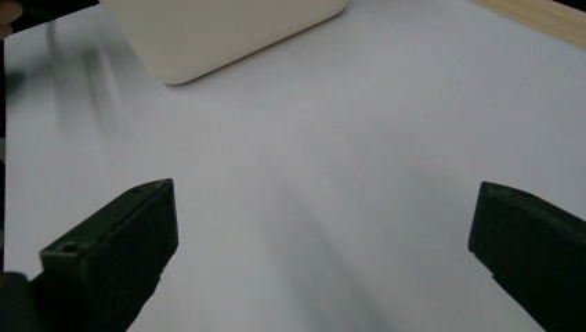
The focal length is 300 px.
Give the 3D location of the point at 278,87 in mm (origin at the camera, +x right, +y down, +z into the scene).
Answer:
(-14, -77, 296)

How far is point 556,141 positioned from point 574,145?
1.1cm

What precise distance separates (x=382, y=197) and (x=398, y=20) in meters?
0.230

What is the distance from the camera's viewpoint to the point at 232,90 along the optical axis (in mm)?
302

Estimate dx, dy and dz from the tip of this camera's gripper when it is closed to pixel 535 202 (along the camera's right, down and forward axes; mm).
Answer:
(50, 2, -40)

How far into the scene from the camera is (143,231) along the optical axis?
2.82 inches

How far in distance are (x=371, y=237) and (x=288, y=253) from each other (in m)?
0.056

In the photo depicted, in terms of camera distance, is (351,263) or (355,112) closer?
(351,263)

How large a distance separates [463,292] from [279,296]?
107 millimetres

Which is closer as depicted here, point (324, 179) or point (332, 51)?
point (324, 179)

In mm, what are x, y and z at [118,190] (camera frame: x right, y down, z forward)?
(-145, 20, 249)

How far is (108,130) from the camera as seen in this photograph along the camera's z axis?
29.3cm

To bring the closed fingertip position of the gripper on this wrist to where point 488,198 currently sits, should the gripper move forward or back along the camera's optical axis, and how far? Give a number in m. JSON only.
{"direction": "back", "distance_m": 0.032}

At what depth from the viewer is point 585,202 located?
0.192 m

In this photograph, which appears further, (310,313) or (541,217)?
(310,313)

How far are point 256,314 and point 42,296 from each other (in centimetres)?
14.3

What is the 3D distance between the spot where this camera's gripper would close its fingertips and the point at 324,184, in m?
0.114

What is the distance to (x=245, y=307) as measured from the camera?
183 mm

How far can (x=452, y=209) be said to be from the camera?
201mm

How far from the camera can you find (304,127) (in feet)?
0.855

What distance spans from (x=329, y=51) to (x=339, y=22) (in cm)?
5.6

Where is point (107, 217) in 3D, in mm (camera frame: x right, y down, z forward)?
(-41, 12, 67)

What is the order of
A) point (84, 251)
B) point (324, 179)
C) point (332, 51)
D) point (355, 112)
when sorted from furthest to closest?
point (332, 51), point (355, 112), point (324, 179), point (84, 251)

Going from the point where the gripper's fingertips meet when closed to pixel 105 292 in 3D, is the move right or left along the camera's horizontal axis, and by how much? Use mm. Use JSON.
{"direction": "left", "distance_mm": 46}

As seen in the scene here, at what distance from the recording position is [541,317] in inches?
2.76

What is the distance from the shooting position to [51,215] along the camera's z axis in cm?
24.4

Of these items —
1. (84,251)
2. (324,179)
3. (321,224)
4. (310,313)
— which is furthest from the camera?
(324,179)
